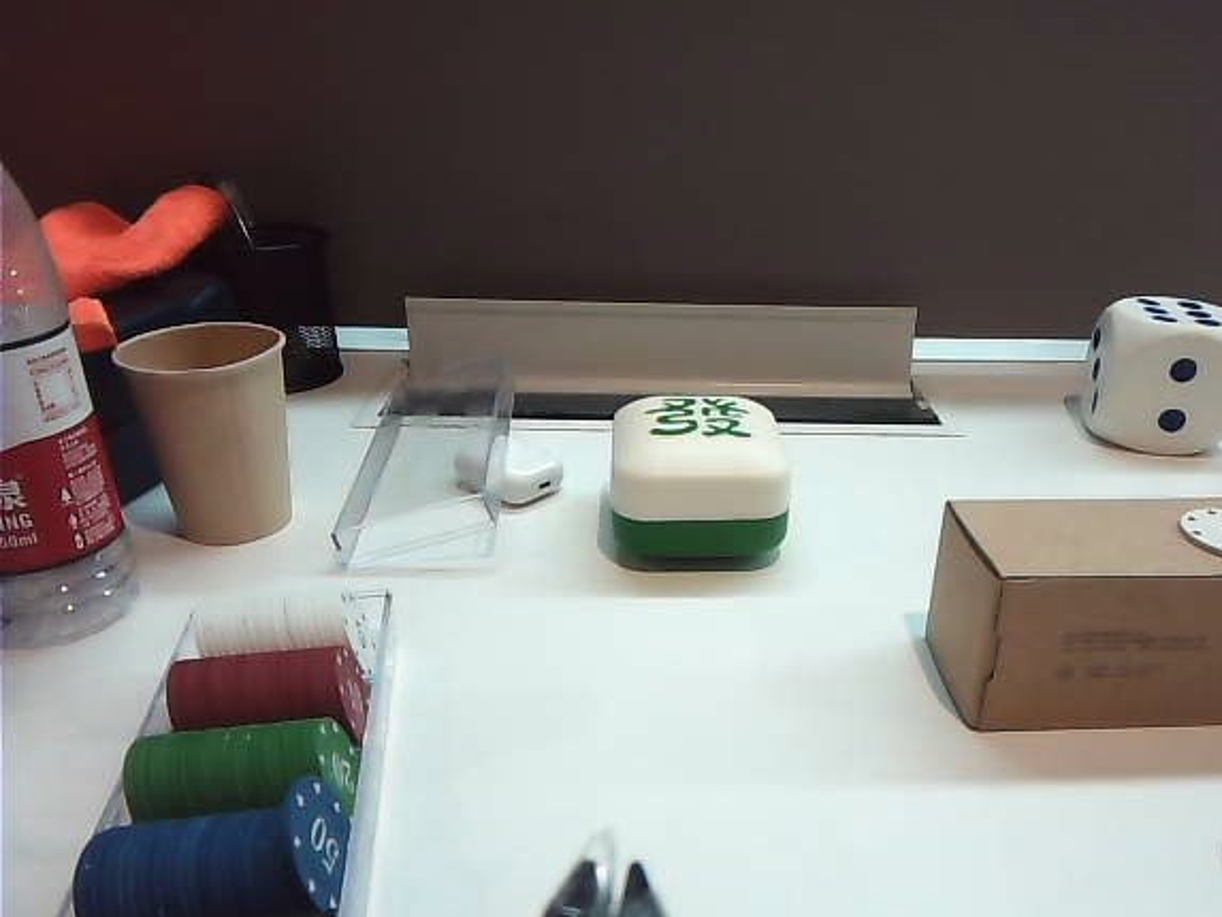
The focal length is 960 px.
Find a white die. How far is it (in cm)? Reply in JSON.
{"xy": [1167, 372], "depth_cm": 58.9}
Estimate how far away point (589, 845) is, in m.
0.313
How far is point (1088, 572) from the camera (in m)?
0.344
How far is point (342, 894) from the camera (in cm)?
26.6
